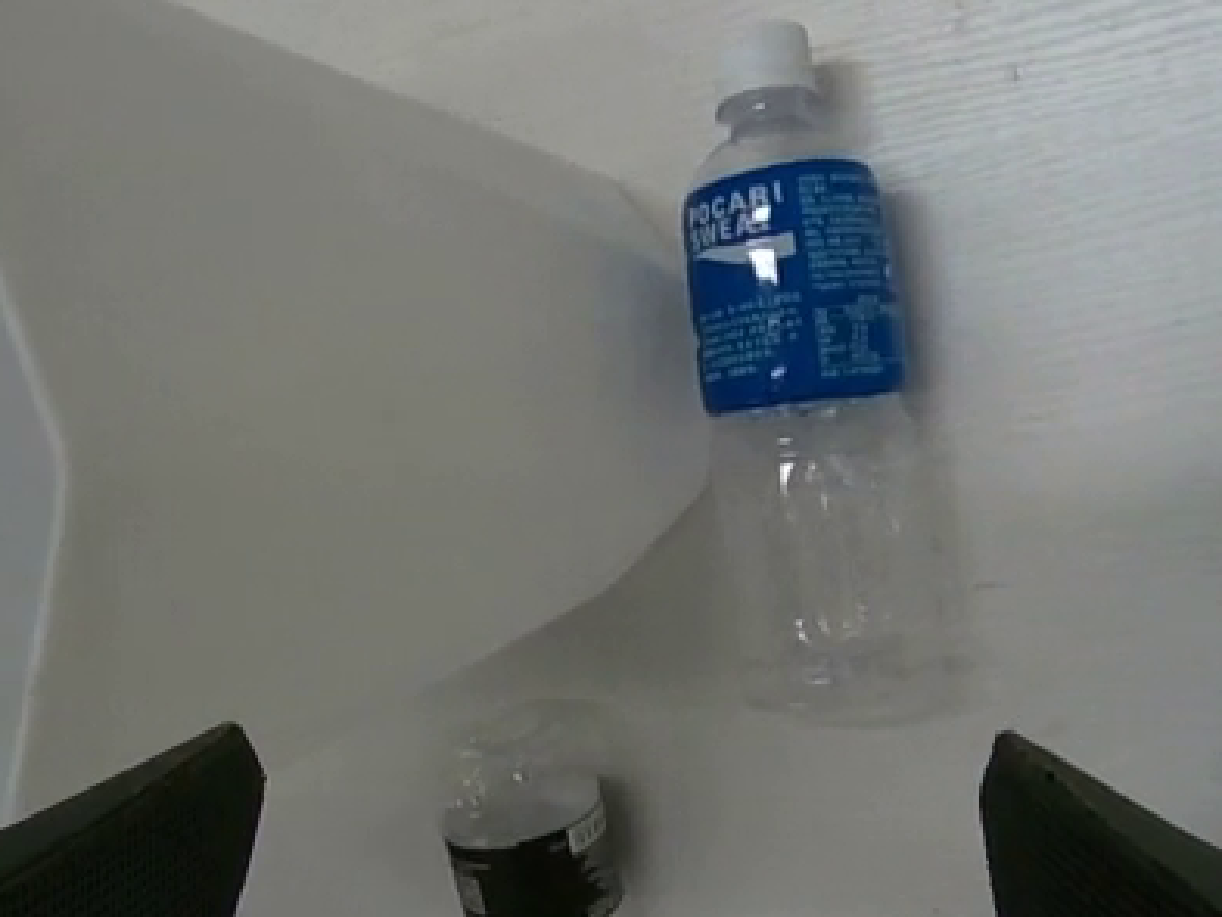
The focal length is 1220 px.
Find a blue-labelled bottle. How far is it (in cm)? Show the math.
Location: (816, 458)
Edges: (747, 31), (857, 719)
Apparent size = √((857 - 747)² + (719 - 31)²) = 697 px
Real size ≈ 22.6 cm
Depth = focal length × real size / apparent size = 1220 × 22.6 / 697 = 39.6 cm
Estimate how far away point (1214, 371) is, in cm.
35.4
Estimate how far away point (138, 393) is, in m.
0.19
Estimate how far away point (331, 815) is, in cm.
56.7
